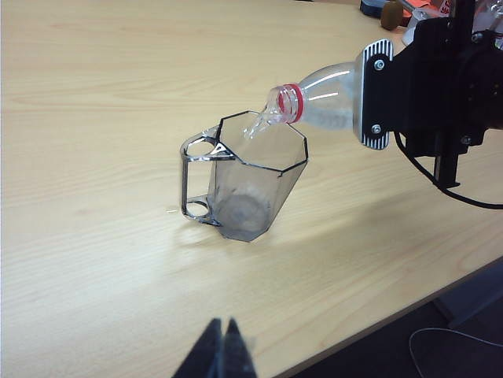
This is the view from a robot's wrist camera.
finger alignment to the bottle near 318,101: right 5.6 centimeters / up 0.1 centimeters
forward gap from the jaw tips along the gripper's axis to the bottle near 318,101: 22.6 centimeters
